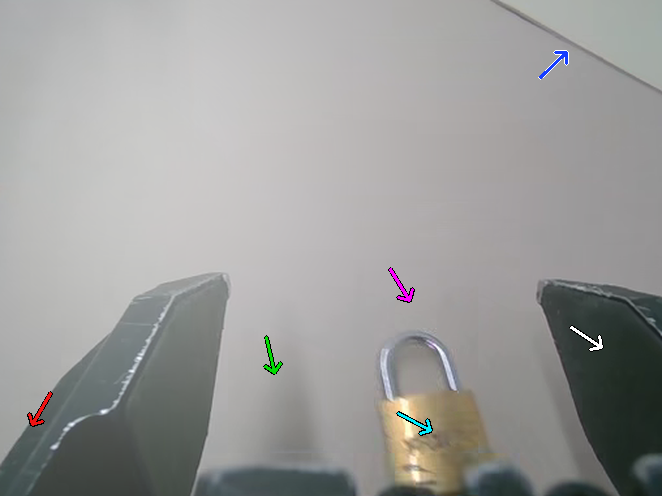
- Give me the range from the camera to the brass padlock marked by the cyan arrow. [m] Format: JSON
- {"estimate_m": 0.121}
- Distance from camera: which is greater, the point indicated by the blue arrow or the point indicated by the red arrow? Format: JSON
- {"estimate": "point indicated by the blue arrow"}
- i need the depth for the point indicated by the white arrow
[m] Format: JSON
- {"estimate_m": 0.080}
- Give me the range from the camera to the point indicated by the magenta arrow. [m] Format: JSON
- {"estimate_m": 0.150}
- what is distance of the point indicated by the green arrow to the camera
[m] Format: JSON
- {"estimate_m": 0.140}
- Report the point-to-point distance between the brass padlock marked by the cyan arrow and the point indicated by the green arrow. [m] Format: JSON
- {"estimate_m": 0.045}
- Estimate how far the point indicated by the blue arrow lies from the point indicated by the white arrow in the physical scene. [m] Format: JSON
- {"estimate_m": 0.187}
